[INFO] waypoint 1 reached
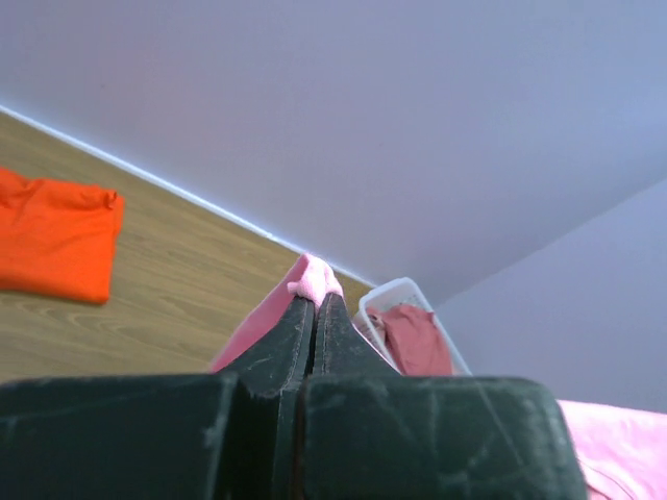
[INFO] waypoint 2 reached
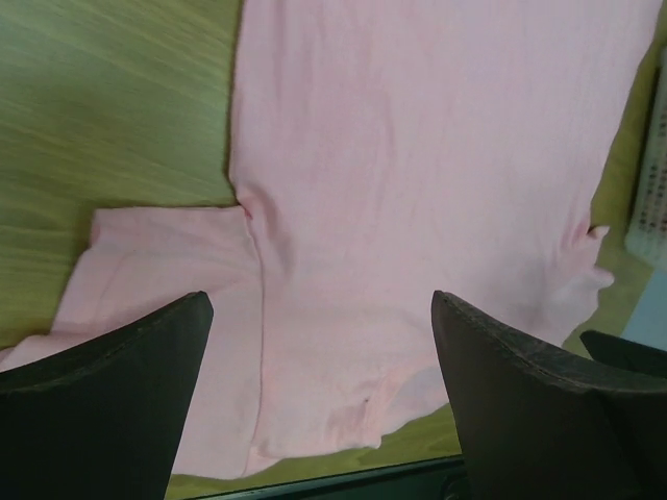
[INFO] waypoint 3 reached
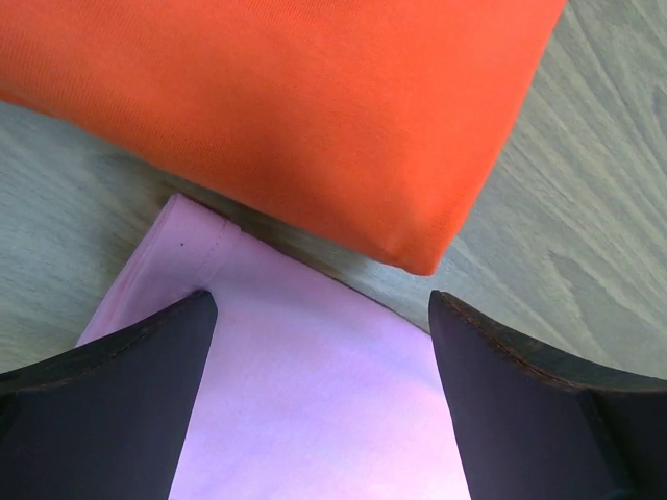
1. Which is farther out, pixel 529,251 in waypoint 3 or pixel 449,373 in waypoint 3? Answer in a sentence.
Depth comparison of pixel 529,251 in waypoint 3 and pixel 449,373 in waypoint 3: the farther is pixel 529,251 in waypoint 3.
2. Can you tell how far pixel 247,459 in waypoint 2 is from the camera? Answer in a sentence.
In camera coordinates, pixel 247,459 in waypoint 2 has a depth of 30.7 centimeters.
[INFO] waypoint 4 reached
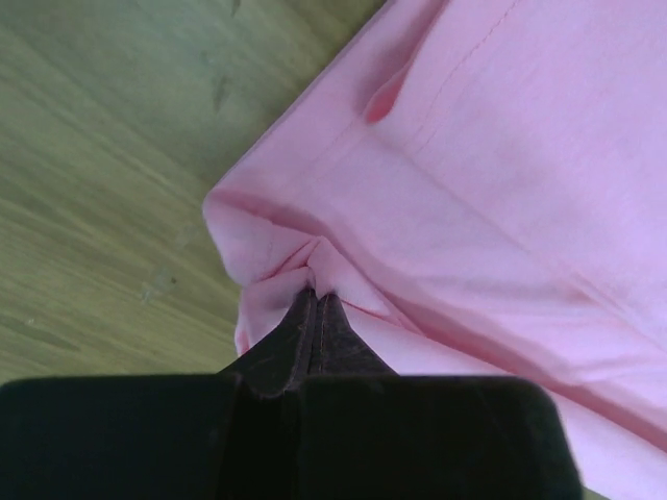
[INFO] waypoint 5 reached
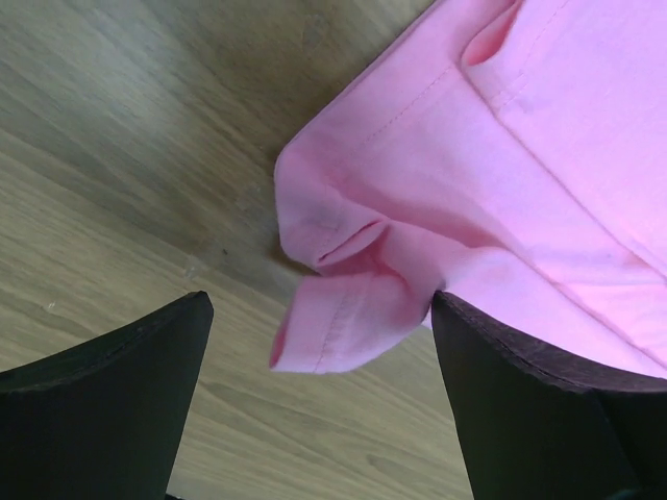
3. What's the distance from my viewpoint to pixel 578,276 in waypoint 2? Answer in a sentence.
Seen from the camera, pixel 578,276 in waypoint 2 lies at a depth of 50.8 centimeters.
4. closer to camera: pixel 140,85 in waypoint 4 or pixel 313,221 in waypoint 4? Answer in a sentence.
Of pixel 313,221 in waypoint 4 and pixel 140,85 in waypoint 4, the one nearer the lens is pixel 140,85 in waypoint 4.
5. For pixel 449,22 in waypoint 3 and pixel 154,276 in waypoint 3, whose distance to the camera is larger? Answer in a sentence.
Comparing pixel 154,276 in waypoint 3 and pixel 449,22 in waypoint 3, the more distant object is pixel 154,276 in waypoint 3.
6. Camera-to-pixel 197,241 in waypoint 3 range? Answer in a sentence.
The camera depth at pixel 197,241 in waypoint 3 is 13.9 centimeters.
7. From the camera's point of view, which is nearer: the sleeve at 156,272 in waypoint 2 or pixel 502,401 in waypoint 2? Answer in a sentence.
Of the sleeve at 156,272 in waypoint 2 and pixel 502,401 in waypoint 2, the shallower in depth is pixel 502,401 in waypoint 2.
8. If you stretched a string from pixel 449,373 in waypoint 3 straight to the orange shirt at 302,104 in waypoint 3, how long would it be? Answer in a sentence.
The real-world distance between pixel 449,373 in waypoint 3 and the orange shirt at 302,104 in waypoint 3 is approximately 9.2 centimeters.
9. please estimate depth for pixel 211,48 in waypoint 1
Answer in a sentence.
Pixel 211,48 in waypoint 1 has a depth from the camera of 59.7 centimeters.
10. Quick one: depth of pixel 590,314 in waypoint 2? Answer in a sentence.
Seen from the camera, pixel 590,314 in waypoint 2 lies at a depth of 56.8 centimeters.
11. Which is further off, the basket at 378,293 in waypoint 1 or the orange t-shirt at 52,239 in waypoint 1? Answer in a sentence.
Comparing the orange t-shirt at 52,239 in waypoint 1 and the basket at 378,293 in waypoint 1, the more distant object is the basket.
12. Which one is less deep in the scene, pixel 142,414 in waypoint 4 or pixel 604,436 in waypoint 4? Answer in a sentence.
Comparing pixel 142,414 in waypoint 4 with pixel 604,436 in waypoint 4, the nearer to the camera is pixel 142,414 in waypoint 4.
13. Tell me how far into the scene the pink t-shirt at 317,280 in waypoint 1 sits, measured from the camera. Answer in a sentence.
The pink t-shirt at 317,280 in waypoint 1 appears at a camera distance of 14.3 centimeters.
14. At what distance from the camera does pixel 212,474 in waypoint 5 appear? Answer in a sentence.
The camera depth at pixel 212,474 in waypoint 5 is 25.3 centimeters.
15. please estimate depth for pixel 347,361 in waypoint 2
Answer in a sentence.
The camera depth at pixel 347,361 in waypoint 2 is 33.0 centimeters.
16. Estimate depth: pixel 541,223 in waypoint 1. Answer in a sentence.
Pixel 541,223 in waypoint 1 sits 94.1 centimeters from the camera.
